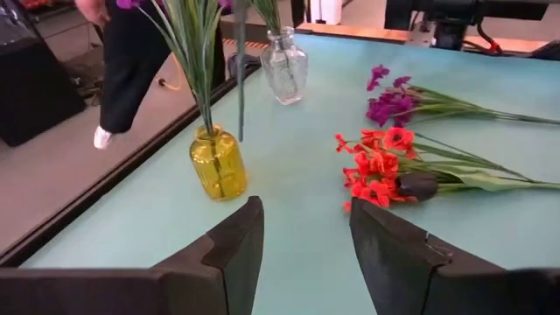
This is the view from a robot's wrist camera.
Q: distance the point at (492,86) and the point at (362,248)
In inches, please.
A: about 22.2 inches
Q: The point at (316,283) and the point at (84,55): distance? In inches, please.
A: about 150.8 inches
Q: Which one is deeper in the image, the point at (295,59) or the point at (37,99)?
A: the point at (37,99)
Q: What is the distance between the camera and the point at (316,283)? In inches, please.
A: about 11.5 inches
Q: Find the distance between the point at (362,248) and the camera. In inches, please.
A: about 3.6 inches
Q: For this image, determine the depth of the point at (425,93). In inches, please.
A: about 18.9 inches
